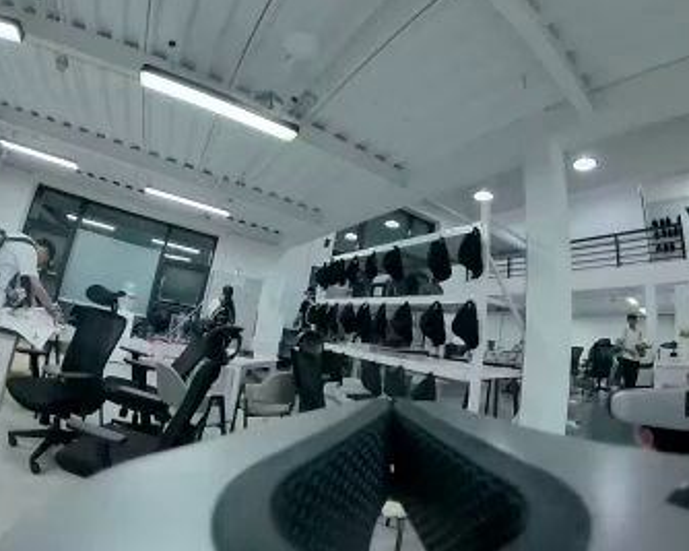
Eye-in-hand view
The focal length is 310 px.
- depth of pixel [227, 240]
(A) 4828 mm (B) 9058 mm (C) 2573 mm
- A
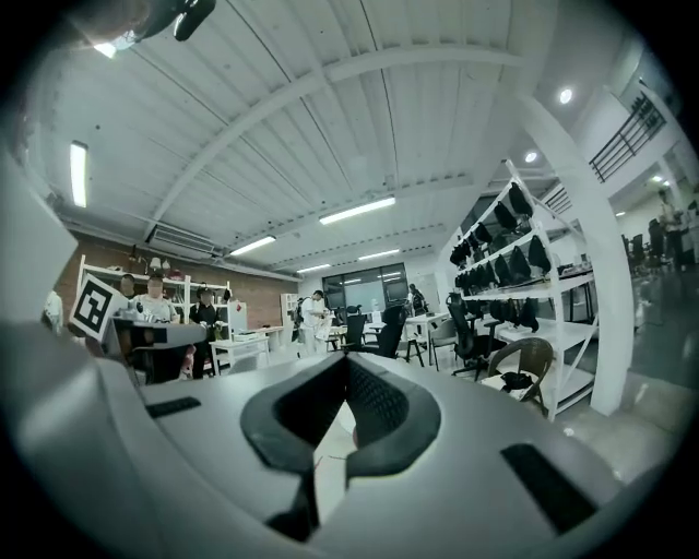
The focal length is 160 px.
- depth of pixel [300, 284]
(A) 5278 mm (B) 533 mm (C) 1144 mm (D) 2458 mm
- A
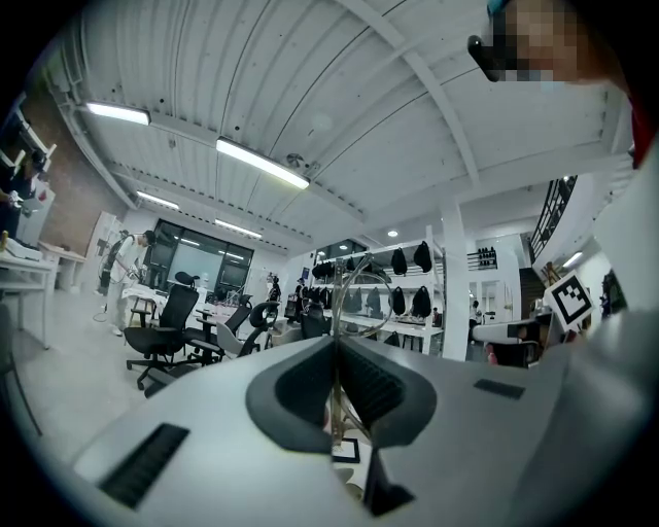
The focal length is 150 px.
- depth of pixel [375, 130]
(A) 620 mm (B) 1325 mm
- B
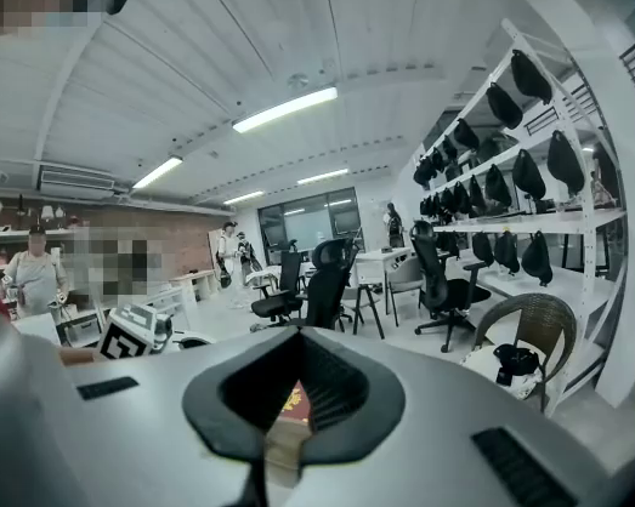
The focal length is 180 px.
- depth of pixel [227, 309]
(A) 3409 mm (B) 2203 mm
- A
